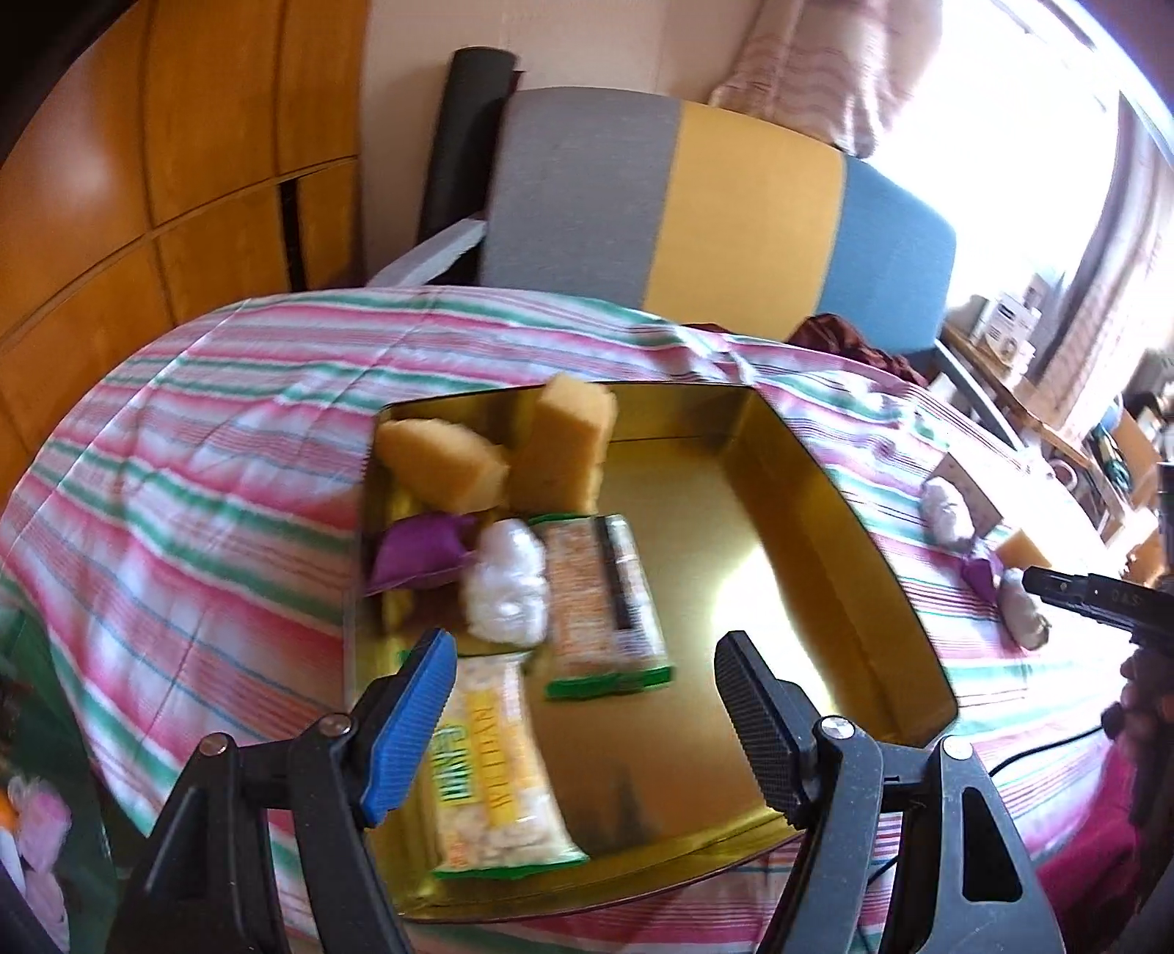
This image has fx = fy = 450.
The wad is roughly 41 millimeters across.
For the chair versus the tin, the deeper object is the chair.
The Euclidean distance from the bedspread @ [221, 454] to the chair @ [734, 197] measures 977 millimeters.
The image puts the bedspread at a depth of 284 millimeters.
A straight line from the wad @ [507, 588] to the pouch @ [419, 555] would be 50 millimeters long.
